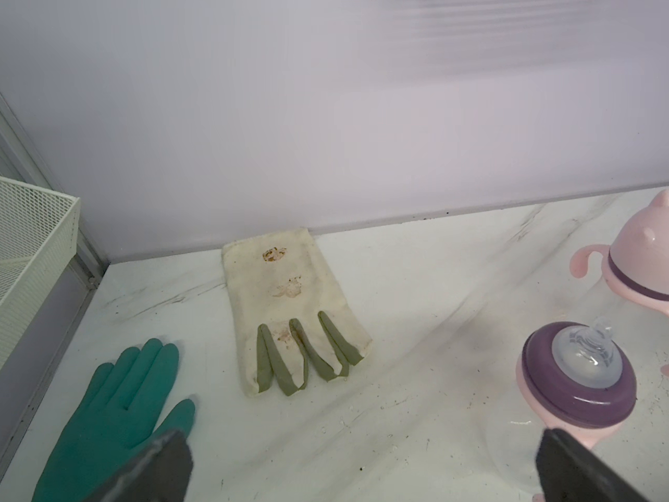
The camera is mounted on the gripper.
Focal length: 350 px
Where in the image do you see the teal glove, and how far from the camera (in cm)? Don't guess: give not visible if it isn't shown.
[110, 419], 36.1 centimetres
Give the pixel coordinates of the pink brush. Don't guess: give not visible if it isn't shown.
not visible
